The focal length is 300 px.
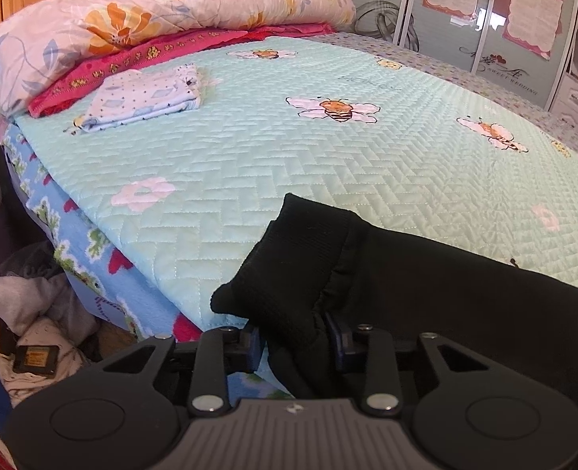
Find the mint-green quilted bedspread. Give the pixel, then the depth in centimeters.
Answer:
(339,161), 29.2 centimeters

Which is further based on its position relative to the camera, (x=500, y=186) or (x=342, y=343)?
(x=500, y=186)

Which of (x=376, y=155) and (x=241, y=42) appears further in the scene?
(x=241, y=42)

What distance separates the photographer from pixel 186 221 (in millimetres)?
210

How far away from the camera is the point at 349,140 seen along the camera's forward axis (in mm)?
333

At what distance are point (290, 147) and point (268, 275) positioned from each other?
201 millimetres

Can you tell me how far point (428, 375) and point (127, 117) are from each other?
0.423m

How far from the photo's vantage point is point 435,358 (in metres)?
0.072

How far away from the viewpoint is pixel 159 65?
570 millimetres

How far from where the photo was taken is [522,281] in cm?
16.3

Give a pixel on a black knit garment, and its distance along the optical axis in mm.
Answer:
[438, 277], 165 mm

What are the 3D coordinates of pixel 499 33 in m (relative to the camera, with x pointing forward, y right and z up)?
(1.403, 1.563, 1.542)

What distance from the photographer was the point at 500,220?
0.251 meters

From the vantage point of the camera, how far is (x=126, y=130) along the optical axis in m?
0.326

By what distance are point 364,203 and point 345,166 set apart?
0.060 metres

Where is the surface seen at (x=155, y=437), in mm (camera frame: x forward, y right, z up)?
(45, -27, -40)

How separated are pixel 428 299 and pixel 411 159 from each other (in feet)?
0.696

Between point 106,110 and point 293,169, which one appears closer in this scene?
point 293,169

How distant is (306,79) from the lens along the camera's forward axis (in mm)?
511
